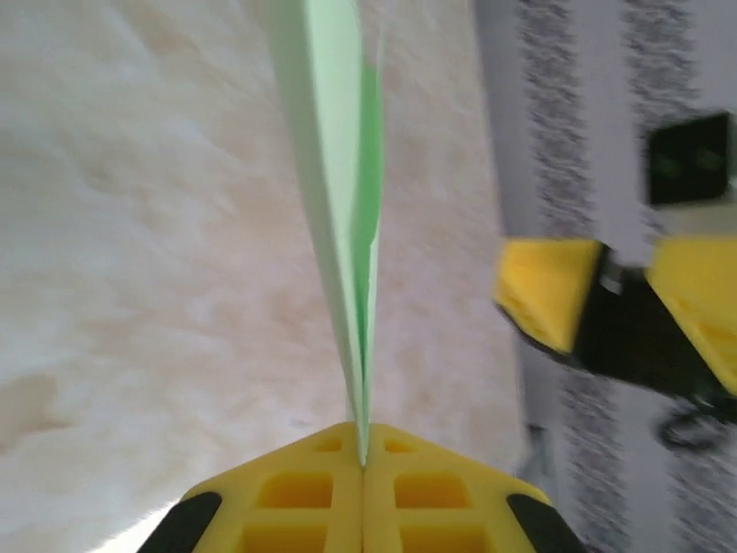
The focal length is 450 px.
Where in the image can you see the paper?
(334,173)

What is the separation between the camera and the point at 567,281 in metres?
0.204

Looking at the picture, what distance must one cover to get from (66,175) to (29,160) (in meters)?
0.014

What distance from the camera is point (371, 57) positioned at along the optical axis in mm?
395

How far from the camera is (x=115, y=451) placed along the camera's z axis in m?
0.204

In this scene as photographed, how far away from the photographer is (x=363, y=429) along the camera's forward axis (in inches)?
2.93

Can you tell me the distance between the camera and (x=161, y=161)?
23.2 cm

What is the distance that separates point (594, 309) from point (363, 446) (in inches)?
6.81

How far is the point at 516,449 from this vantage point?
0.626 meters

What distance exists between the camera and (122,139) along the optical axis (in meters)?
0.216

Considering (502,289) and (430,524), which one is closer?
(430,524)

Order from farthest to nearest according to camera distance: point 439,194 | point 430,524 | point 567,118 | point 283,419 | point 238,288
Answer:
1. point 567,118
2. point 439,194
3. point 283,419
4. point 238,288
5. point 430,524

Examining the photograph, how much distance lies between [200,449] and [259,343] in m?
0.067

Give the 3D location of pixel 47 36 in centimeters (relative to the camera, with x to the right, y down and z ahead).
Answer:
(-13.5, -10.5, 19.3)

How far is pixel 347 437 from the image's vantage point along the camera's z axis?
0.273ft

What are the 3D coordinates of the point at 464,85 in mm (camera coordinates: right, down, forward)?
(130, -244, 566)

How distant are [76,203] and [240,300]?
0.098 metres

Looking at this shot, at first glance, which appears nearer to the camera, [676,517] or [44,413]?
[44,413]
